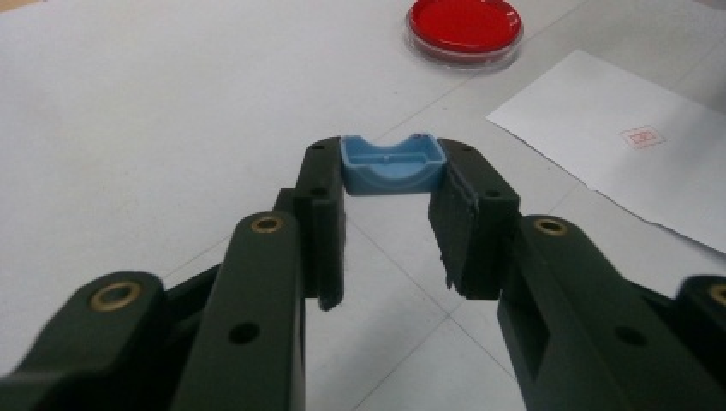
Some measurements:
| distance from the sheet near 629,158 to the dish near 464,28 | 5.2in. |
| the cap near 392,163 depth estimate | 3.3in. |
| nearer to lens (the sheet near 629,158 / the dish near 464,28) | The sheet. |
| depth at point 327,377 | 5.4in. |
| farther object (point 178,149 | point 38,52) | Point 38,52. |
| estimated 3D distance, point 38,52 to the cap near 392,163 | 11.9in. |
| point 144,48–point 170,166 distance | 4.7in. |
